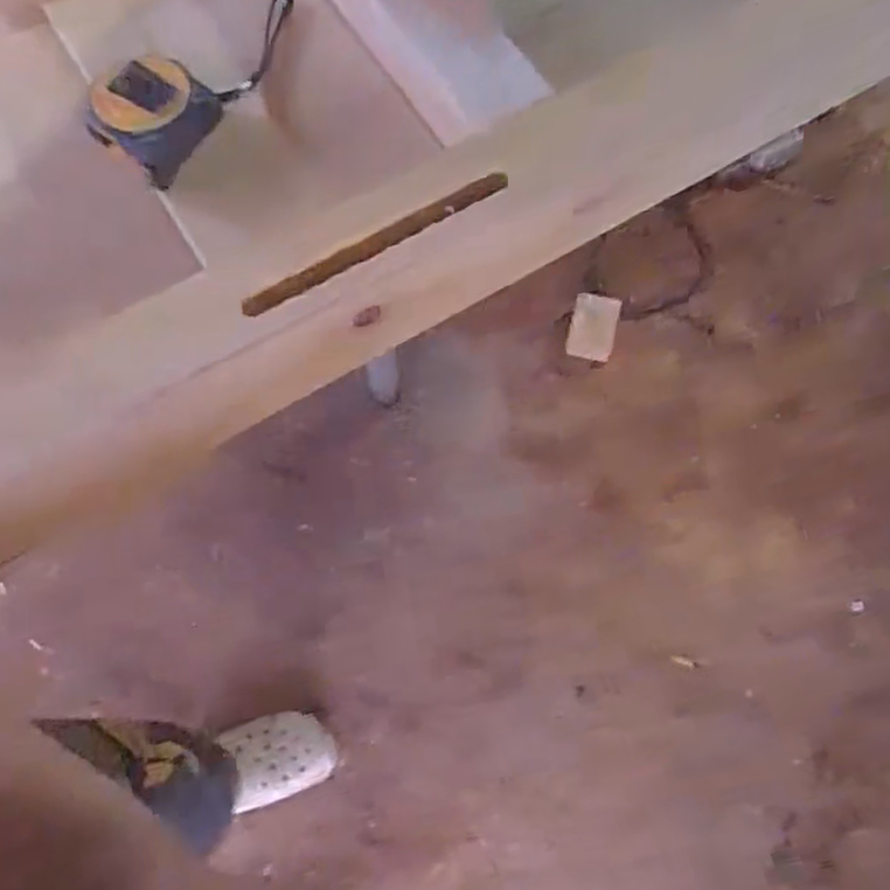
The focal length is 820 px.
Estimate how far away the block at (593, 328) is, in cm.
142.0
